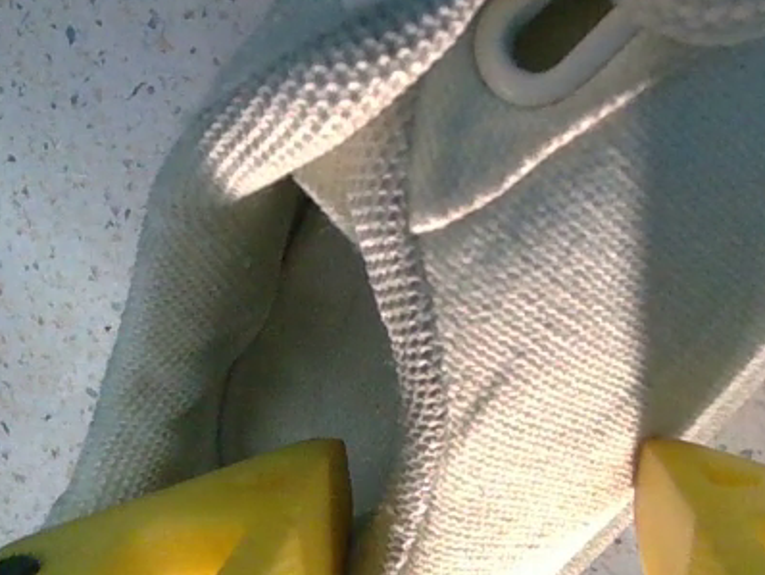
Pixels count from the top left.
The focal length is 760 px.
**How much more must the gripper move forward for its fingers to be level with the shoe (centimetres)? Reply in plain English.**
Roughly 1.1 cm ahead of the tips.

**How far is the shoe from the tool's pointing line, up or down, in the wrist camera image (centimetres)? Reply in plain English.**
That's 5.5 cm up, gripper frame.

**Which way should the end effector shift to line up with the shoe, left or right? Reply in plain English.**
Right, no doubt.

